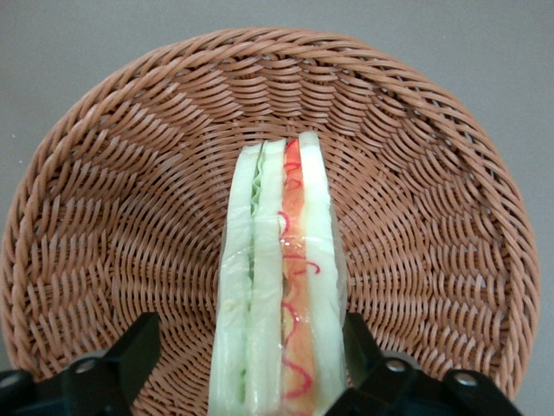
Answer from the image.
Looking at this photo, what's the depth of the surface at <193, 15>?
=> approx. 0.219 meters
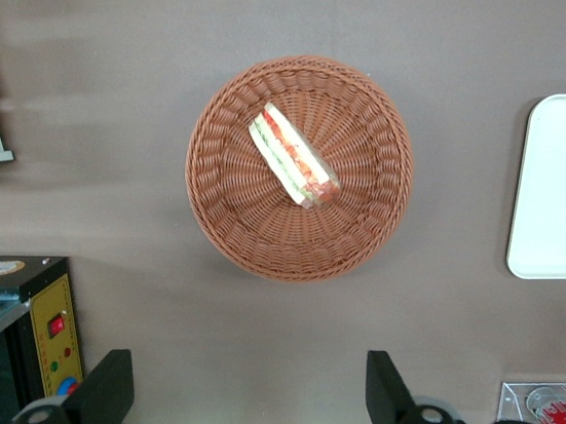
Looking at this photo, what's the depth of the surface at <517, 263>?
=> approx. 0.598 meters
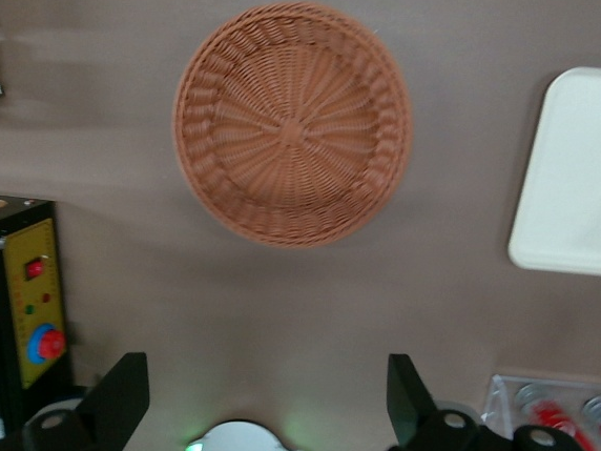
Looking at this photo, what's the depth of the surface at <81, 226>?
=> approx. 0.616 meters
